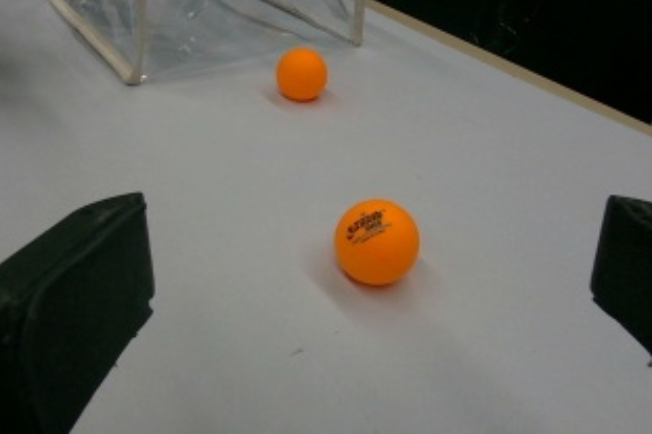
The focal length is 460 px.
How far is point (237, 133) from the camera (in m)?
0.309
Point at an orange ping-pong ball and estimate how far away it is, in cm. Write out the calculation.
Location: (378, 231)
Edges: (334, 242), (418, 242)
Apparent size = 418 − 334 = 84 px
Actual size ≈ 3.8 cm
Distance = focal length × actual size ÷ apparent size = 460 × 3.8 ÷ 84 = 20.8 cm
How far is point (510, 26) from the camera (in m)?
1.924
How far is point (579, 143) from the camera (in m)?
0.371
